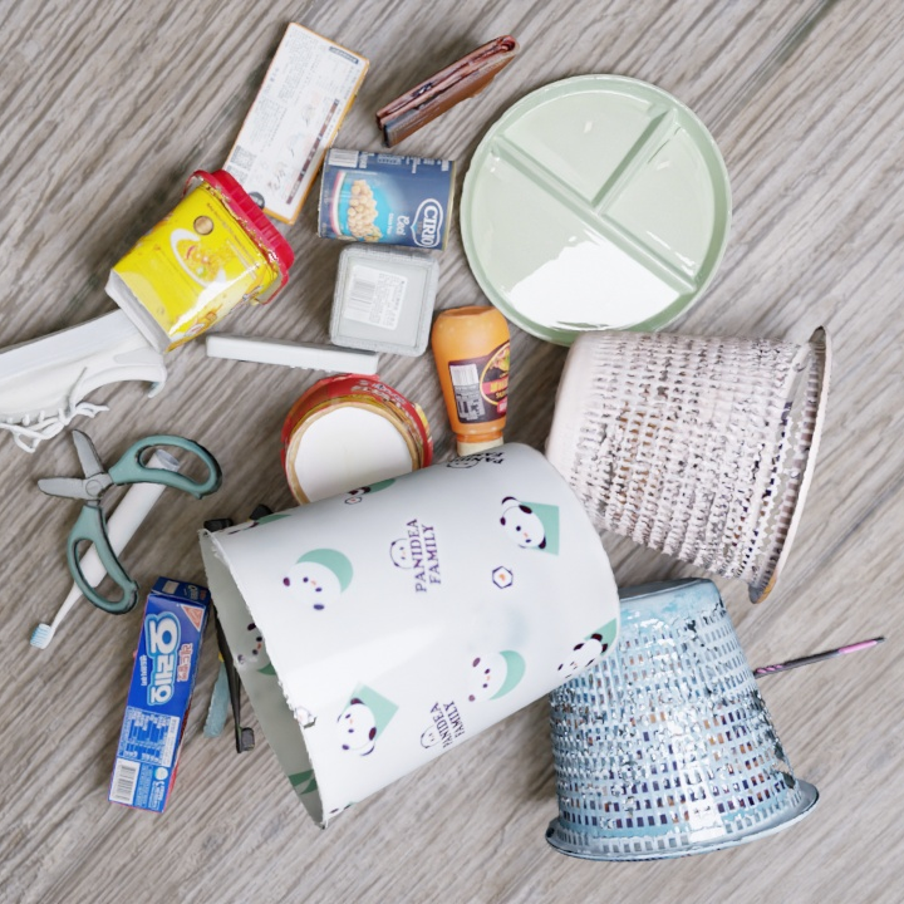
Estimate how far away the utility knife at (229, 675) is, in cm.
106.2
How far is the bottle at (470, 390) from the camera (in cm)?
100.3
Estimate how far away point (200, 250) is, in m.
0.893
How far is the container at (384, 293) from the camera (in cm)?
96.3
